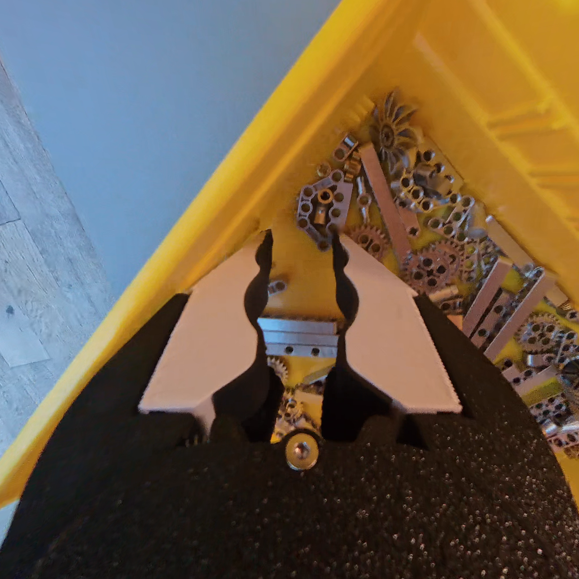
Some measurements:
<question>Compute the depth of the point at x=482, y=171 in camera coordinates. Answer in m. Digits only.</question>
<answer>0.116</answer>
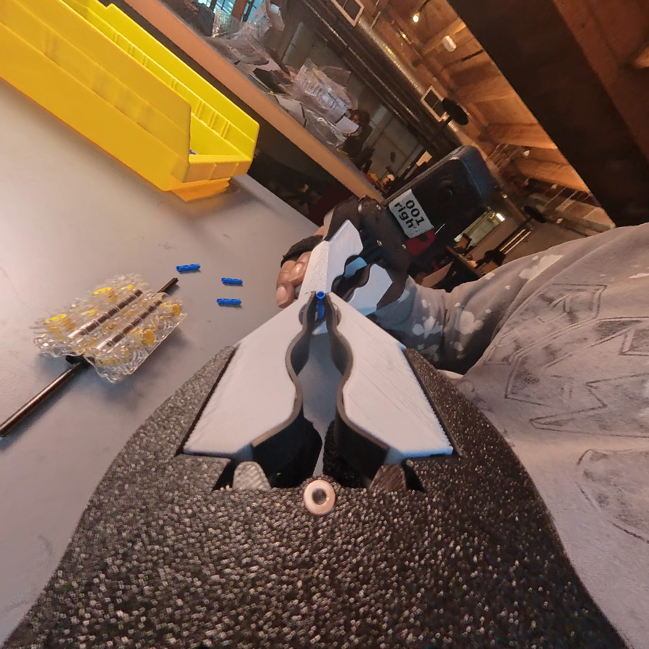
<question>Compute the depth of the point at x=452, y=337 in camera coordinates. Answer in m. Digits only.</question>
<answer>0.416</answer>
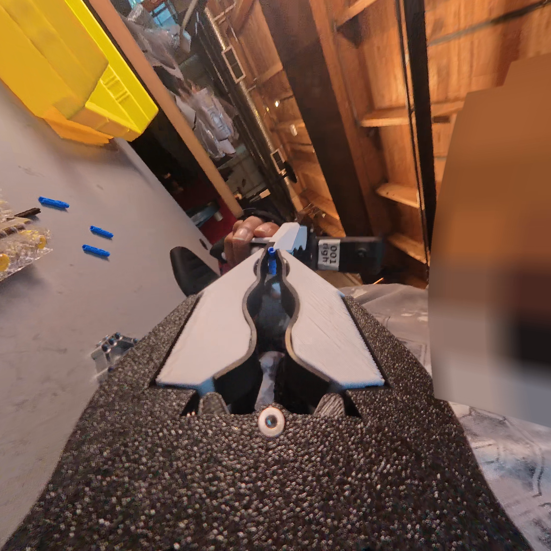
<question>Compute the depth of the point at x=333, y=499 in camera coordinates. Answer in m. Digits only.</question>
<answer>0.041</answer>
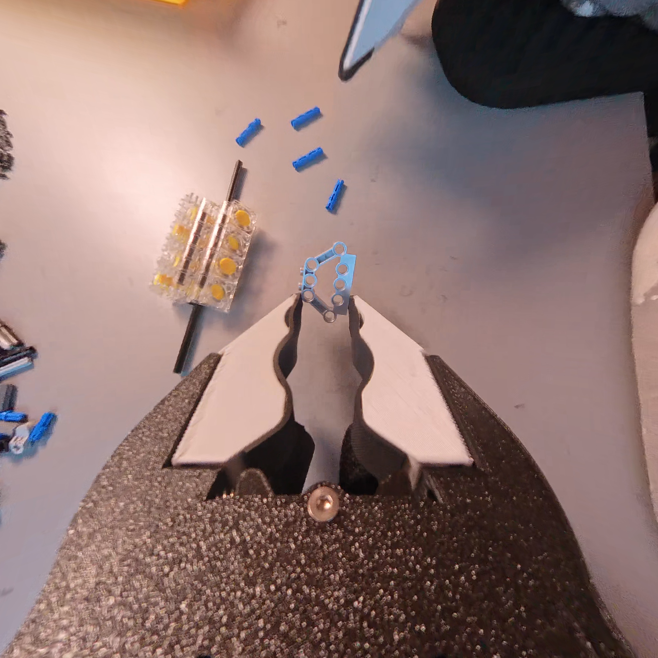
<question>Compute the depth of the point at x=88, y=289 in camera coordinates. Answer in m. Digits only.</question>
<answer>0.183</answer>
